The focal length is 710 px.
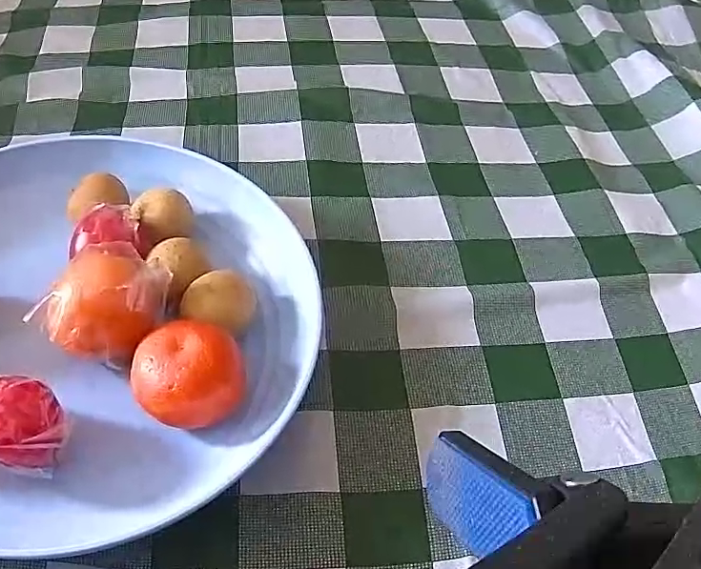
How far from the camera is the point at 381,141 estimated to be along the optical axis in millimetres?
363

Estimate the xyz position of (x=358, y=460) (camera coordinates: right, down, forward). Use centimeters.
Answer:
(0.4, 6.0, 23.9)

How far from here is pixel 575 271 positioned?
309mm

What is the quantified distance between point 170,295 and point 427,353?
100 mm

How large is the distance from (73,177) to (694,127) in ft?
1.122

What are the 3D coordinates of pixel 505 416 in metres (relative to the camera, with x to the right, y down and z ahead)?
(0.059, 0.048, 0.257)

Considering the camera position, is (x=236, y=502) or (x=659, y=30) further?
(x=659, y=30)

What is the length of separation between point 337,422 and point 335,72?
22.7 cm

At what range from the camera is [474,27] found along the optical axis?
45.4cm

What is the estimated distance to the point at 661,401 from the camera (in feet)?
0.875

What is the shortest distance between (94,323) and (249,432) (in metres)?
0.063

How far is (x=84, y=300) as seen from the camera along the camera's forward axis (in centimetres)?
22.7

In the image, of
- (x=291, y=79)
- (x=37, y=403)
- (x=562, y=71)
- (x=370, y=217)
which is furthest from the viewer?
(x=562, y=71)

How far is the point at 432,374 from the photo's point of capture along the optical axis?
10.53 inches

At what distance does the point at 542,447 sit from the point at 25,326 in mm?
200

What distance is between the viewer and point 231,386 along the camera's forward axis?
22.5 cm

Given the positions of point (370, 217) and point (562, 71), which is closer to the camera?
point (370, 217)

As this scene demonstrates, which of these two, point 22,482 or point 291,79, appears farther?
point 291,79

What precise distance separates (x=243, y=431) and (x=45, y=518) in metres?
0.071

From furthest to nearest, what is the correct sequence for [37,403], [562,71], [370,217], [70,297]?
[562,71]
[370,217]
[70,297]
[37,403]

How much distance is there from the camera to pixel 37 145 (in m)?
0.294

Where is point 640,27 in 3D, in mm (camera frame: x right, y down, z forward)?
(215, -177, 458)

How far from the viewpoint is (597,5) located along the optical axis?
1.527 feet
